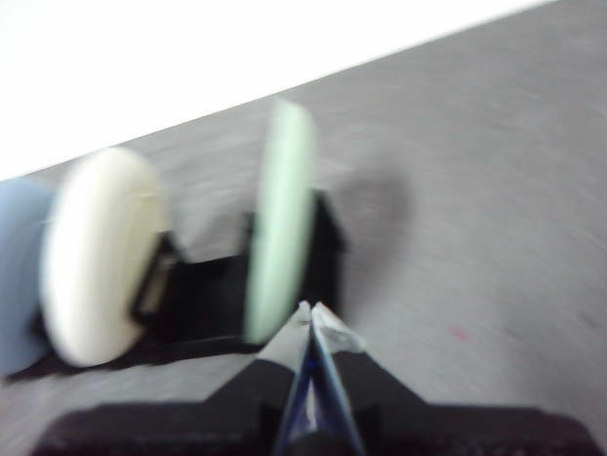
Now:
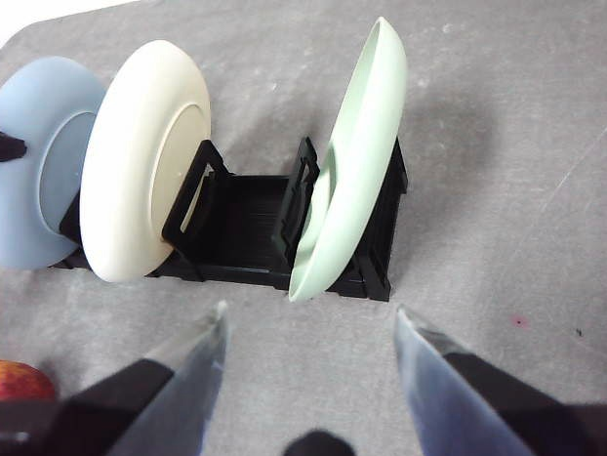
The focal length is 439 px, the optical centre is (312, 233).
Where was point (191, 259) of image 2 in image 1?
[160, 340]
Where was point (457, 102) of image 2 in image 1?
[378, 177]
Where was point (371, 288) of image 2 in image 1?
hidden
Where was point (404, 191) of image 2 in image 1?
[345, 250]
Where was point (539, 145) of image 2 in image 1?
[448, 196]
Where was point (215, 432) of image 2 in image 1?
out of view
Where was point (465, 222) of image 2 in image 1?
[401, 264]
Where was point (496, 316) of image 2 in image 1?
[440, 335]
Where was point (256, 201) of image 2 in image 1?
[216, 284]
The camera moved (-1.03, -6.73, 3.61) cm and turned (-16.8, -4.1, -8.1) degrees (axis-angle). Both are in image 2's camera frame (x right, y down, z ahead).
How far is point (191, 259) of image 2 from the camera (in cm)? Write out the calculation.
Same point in image 1: (160, 340)
Lens distortion: small
Without the rotation = (160, 340) rotated by (16.8, 4.1, 8.1) degrees = (193, 189)
Disparity in y = 189 - 259 = -70 px
Pixels from centre = 189 - 233 = -44 px
Depth = (focal length * move down - pixels from centre * move ahead) / disparity = (439 * (-6.73) - (-44) * 3.61) / (-70) = (-2954.47 - (-158.84)) / (-70) = -2795.63 / (-70) = 39.9 cm
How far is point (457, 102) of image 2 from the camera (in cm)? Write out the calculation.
Same point in image 1: (378, 177)
Lens distortion: small
Without the rotation = (378, 177) rotated by (16.8, 4.1, 8.1) degrees = (435, 49)
Disparity in y = 49 - 102 = -53 px
Pixels from centre = 49 - 233 = -184 px
Depth = (focal length * move down - pixels from centre * move ahead) / disparity = (439 * (-6.73) - (-184) * 3.61) / (-53) = (-2954.47 - (-664.24)) / (-53) = -2290.23 / (-53) = 43.2 cm
